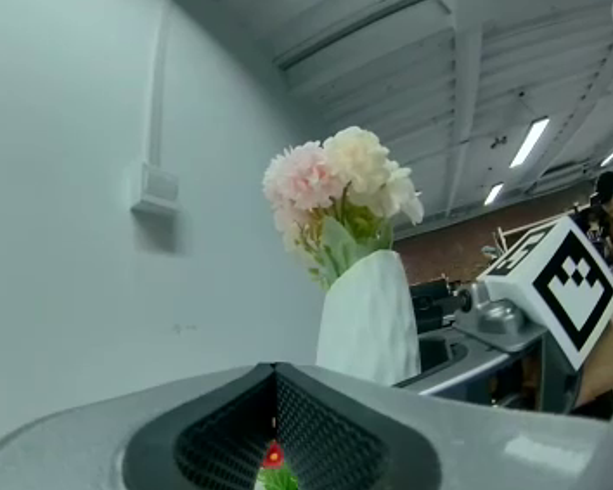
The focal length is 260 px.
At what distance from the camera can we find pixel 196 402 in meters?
0.071

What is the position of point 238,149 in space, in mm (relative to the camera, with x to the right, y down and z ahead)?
(-383, -541, 1389)

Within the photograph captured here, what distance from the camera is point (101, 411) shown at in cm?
5.7

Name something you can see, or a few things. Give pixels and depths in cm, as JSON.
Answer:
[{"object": "white wall box", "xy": [156, 193], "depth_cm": 84.3}]

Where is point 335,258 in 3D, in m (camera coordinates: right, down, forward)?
(0.020, 0.009, 0.178)

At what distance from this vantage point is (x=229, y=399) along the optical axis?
0.250ft

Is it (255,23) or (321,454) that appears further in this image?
(255,23)

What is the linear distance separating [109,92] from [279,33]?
1.341 meters

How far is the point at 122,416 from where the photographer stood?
0.187ft

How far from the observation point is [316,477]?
0.072m

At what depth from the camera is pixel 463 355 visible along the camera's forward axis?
0.139 metres

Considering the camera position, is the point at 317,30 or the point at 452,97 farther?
the point at 452,97

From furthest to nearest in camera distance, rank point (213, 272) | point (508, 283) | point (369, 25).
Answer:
point (369, 25) > point (213, 272) > point (508, 283)

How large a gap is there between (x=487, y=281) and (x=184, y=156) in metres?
1.138

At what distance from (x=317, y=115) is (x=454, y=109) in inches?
52.80

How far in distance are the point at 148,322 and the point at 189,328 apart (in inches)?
8.17

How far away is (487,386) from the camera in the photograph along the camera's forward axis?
0.116 metres

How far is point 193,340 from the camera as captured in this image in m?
0.886
